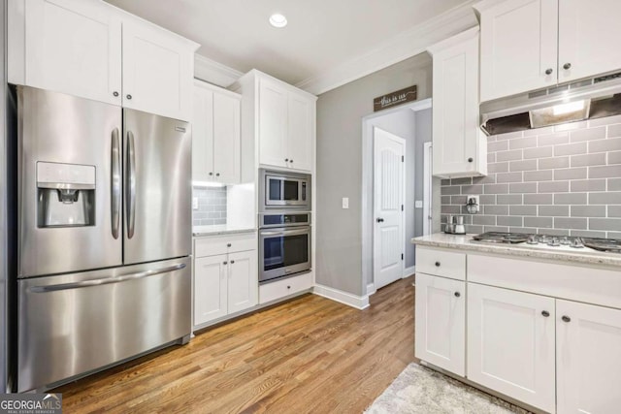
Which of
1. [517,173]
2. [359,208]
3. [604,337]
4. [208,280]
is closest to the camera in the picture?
[604,337]

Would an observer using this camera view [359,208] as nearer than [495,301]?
No

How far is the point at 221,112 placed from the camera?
2777 mm

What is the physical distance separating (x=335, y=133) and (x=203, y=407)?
9.45 feet

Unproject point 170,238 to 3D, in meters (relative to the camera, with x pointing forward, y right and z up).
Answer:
(2.08, -1.11, -0.25)

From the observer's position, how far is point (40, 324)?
155cm

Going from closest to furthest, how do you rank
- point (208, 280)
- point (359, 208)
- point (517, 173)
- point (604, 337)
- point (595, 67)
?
point (604, 337) → point (595, 67) → point (517, 173) → point (208, 280) → point (359, 208)

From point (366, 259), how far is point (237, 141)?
2017 mm

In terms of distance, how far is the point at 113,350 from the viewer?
180cm

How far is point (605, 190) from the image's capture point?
1606 millimetres

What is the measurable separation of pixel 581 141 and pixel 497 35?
2.88 feet

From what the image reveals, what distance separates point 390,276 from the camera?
3840mm

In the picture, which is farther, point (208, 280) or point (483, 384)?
point (208, 280)

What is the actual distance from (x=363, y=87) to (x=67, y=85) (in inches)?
102

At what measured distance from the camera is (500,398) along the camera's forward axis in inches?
61.7

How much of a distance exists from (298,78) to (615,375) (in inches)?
143

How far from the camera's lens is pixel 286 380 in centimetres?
176

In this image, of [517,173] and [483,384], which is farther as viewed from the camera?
[517,173]

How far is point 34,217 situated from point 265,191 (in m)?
1.76

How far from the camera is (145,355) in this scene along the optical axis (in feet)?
6.75

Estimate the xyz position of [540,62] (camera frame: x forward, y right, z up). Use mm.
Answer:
(1616, 1415, 888)

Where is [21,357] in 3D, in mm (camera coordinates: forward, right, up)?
(1496, -1641, -855)

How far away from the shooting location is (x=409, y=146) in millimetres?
4254
